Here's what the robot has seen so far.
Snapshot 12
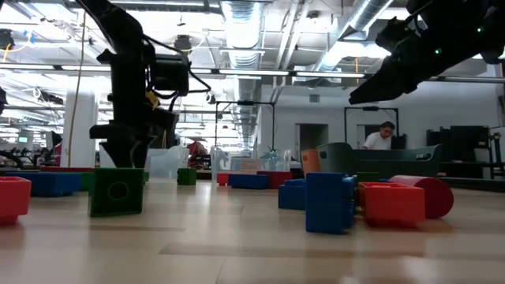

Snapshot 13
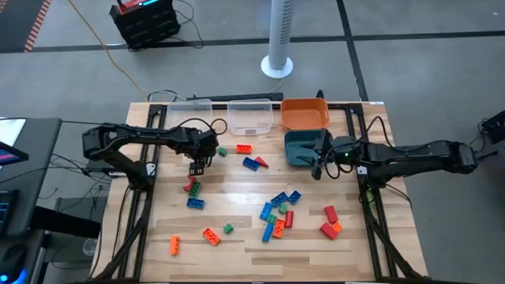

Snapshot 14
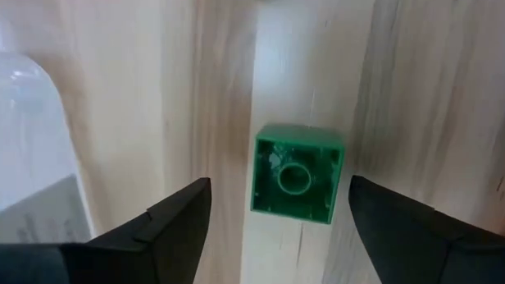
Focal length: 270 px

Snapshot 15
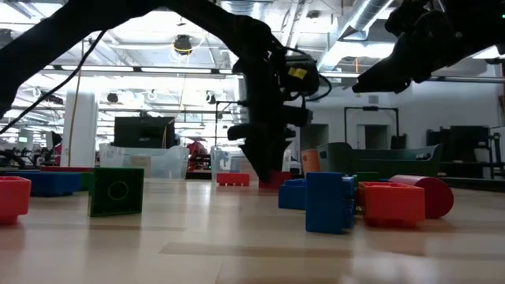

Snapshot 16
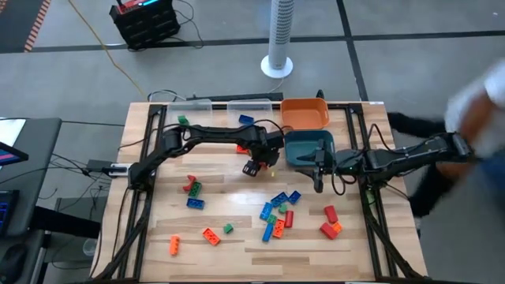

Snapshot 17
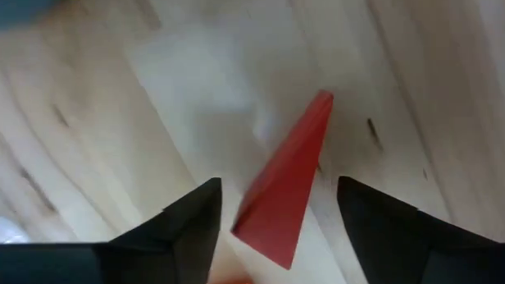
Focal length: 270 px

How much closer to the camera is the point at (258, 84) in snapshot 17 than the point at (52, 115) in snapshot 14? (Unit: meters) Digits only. 0.030
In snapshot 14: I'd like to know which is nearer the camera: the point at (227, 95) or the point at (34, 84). point at (227, 95)
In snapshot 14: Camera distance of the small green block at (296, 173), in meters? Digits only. 0.099
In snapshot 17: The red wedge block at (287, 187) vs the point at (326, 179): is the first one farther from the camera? no
